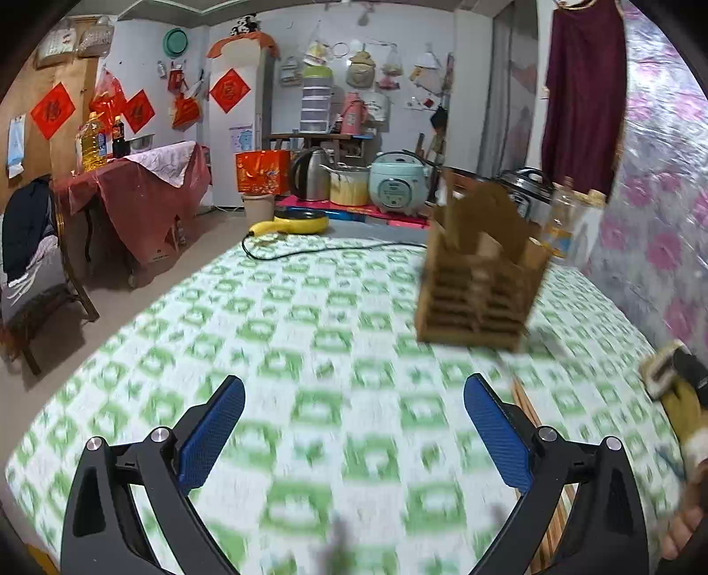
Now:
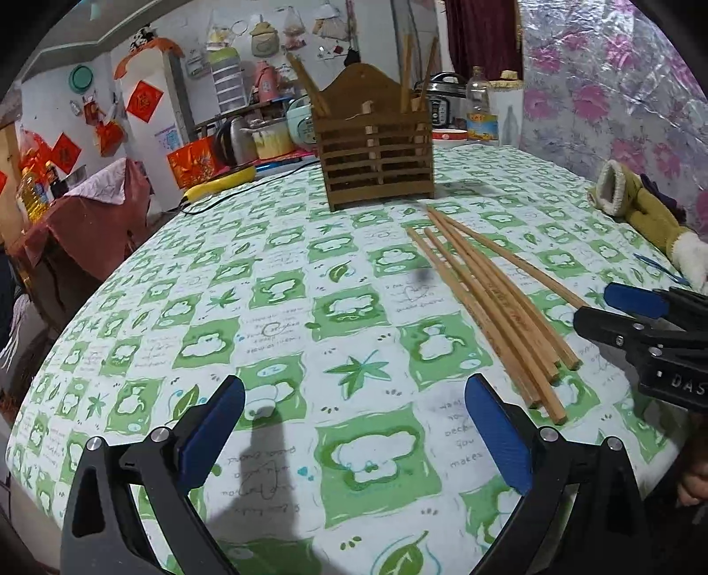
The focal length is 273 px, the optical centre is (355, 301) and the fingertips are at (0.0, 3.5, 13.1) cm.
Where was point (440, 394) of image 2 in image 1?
out of view
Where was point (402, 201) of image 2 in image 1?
[487, 353]
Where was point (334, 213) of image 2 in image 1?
[423, 350]
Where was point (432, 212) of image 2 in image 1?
[514, 383]
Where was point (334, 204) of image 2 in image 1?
[424, 337]
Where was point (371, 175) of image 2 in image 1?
[469, 321]
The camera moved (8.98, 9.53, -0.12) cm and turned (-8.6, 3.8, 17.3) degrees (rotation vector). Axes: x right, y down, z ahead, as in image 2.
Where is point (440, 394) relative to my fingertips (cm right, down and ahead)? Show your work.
Match in image 1: out of view, so can't triangulate
Depth by eye ≈ 11.5 cm
Right of the camera ≈ 3.9 cm
Down from the camera ≈ 4.2 cm
From the fingertips = (right, down, depth) - fingertips = (3.9, 4.2, 11.5) - (0.0, 3.5, 13.1) = (3.9, 0.7, -1.6) cm
Is that point where the fingertips would close? maybe
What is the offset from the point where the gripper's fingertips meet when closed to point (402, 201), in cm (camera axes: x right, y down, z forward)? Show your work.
Match in image 1: (487, 353)
Lens distortion: too large to triangulate
Depth by eye ≈ 32.6 cm
Right of the camera ≈ 6.0 cm
Down from the camera ≈ -12.6 cm
From the fingertips = (right, down, depth) - fingertips = (6.0, -12.6, 32.6) - (0.0, 3.5, 13.1) = (6.0, -16.1, 19.5) cm
Is that point where the fingertips would close? no
